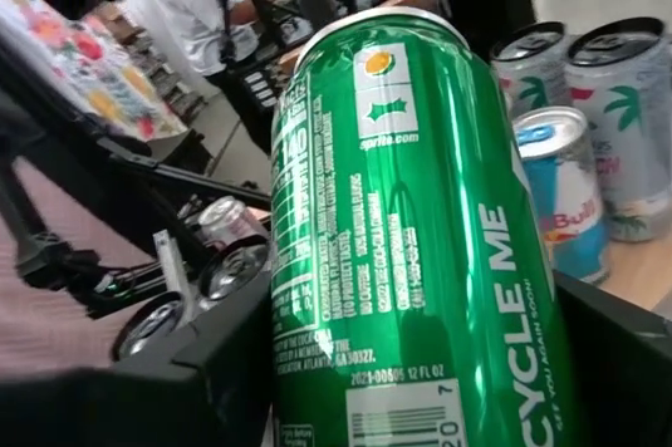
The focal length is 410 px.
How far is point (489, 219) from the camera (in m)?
0.077
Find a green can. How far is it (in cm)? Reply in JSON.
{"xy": [421, 343], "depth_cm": 6.7}
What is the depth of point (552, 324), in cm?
7.6
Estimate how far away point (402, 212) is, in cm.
7.5
